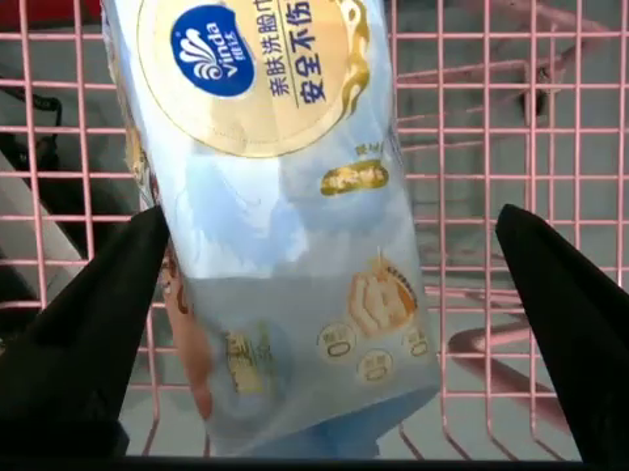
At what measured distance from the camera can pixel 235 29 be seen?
11.8cm

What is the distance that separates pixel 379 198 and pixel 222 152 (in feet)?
0.149

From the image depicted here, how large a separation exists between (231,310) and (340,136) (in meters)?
0.057

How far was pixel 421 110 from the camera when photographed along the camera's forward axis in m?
0.795

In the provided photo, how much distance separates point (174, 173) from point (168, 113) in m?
0.016

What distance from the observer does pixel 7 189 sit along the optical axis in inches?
23.83

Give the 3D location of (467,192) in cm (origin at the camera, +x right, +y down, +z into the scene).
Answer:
(28.2, -7.9, 81.2)

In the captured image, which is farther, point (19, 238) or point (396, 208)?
point (19, 238)

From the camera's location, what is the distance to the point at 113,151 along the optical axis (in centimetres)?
83.2

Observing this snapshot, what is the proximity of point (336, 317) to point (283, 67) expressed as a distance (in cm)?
7.1

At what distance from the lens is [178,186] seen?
115mm

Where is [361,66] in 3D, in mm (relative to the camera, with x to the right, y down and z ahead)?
(13, -48, 122)

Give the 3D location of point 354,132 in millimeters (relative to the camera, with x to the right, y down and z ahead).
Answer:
(11, -29, 121)

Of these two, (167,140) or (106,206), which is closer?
(167,140)

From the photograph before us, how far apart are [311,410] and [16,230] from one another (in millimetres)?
660

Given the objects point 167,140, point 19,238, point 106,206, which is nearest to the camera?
point 167,140

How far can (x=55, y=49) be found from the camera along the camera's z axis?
796 millimetres

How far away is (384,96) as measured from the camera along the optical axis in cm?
12.4

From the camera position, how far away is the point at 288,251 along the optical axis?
11.7cm

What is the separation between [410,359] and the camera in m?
0.124

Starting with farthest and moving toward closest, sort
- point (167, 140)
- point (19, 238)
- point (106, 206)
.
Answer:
point (106, 206)
point (19, 238)
point (167, 140)

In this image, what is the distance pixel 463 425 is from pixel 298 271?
2.719 feet

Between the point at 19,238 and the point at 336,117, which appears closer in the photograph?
the point at 336,117
